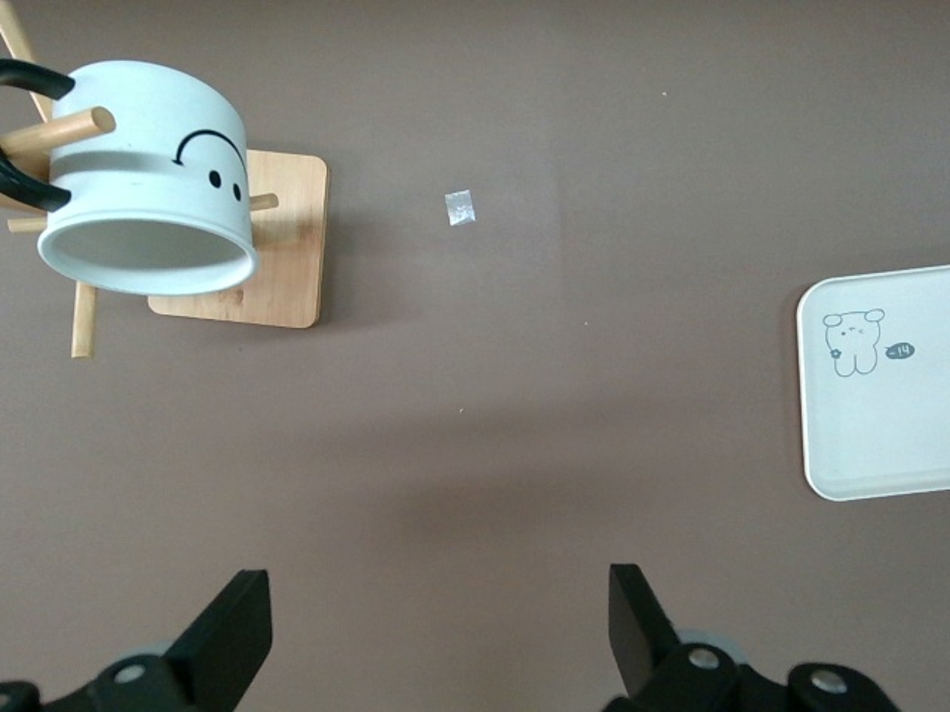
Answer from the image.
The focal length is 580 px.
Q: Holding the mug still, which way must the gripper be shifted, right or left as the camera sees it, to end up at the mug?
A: left
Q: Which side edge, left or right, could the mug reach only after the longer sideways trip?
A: right
